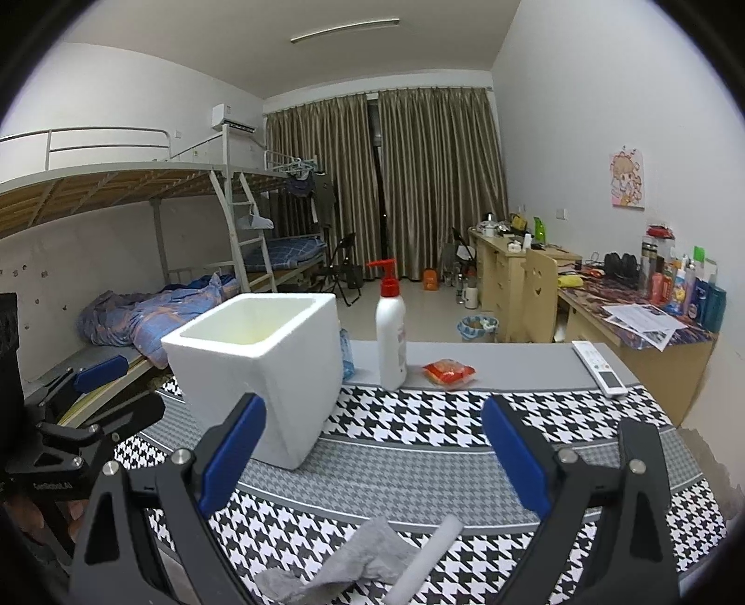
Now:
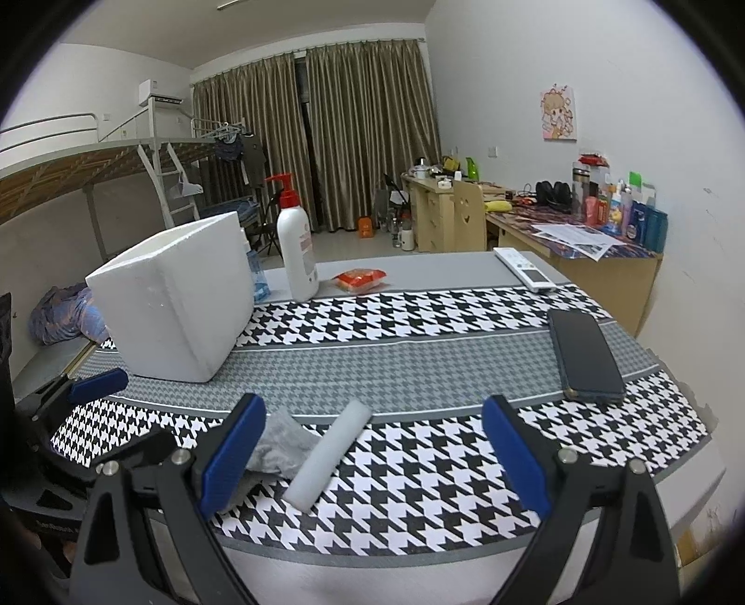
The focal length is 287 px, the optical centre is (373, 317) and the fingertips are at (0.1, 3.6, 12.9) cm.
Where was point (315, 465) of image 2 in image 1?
[413, 575]
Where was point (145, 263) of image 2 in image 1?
[244, 361]
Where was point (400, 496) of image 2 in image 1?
[480, 599]
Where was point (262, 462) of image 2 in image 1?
[365, 570]
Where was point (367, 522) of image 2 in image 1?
out of view
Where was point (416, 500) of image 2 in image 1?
[493, 602]
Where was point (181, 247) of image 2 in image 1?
[283, 344]
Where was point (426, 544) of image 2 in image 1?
out of view
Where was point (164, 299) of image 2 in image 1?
[263, 398]
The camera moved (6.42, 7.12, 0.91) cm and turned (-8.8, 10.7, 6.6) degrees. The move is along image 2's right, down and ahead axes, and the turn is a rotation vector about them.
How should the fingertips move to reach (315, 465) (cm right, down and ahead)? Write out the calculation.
In image 1: (413, 575)
Lens distortion: too large to triangulate
Estimated depth: about 18.5 cm
Right of the camera: about -4.2 cm
Down from the camera: about 10.8 cm
From the fingertips = (right, down, depth) - fingertips = (-4.2, 10.8, 18.5) - (0.1, 3.6, 12.9) = (-4.3, 7.2, 5.6) cm
Between the fingers? no
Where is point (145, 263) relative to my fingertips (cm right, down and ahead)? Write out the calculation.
In image 1: (244, 361)
Lens distortion: too large to triangulate
Estimated depth: about 20.7 cm
Right of the camera: about -22.0 cm
Down from the camera: about -5.2 cm
From the fingertips = (right, down, depth) - fingertips = (-22.0, -5.2, 20.7) - (0.1, 3.6, 12.9) = (-22.1, -8.8, 7.8) cm
Between the fingers? no
